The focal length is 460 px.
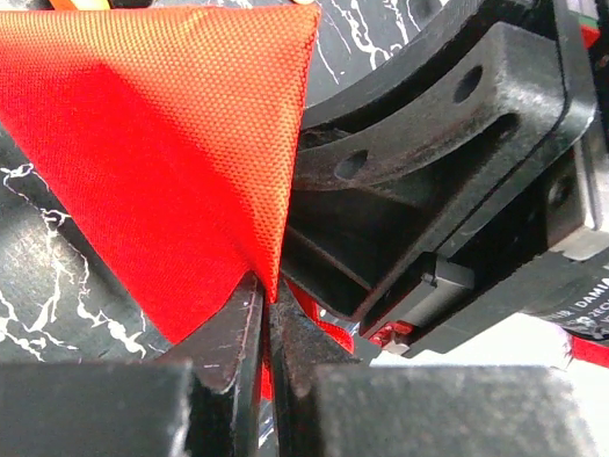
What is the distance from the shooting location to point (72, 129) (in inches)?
5.04

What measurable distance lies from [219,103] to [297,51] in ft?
0.07

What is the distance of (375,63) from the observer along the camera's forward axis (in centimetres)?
40.6

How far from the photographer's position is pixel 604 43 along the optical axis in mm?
95

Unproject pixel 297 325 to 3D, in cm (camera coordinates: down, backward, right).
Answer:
(2.1, -9.9, -0.2)

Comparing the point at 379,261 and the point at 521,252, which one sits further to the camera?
the point at 379,261

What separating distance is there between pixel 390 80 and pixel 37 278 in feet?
0.73

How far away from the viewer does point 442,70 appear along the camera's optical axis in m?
0.11

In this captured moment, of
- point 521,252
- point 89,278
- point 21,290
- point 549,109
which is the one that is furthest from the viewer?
point 89,278

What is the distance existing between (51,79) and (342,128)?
8.3cm

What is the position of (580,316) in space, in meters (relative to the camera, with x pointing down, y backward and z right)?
(0.023, -0.125, 0.073)

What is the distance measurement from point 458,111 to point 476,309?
0.06 metres

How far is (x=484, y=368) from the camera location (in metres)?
0.04

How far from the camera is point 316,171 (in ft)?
0.40

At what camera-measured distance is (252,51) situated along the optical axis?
106 millimetres

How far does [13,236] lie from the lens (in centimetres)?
23.5

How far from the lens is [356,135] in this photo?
0.12m

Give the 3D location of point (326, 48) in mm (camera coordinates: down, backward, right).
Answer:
(-145, -365, 17)

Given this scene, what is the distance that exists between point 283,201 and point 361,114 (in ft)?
0.12

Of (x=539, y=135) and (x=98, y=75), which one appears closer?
(x=539, y=135)

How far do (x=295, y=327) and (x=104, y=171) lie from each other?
8.0 centimetres

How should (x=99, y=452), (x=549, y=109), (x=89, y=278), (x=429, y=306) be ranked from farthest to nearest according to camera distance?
(x=89, y=278)
(x=429, y=306)
(x=549, y=109)
(x=99, y=452)

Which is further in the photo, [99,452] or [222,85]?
[222,85]
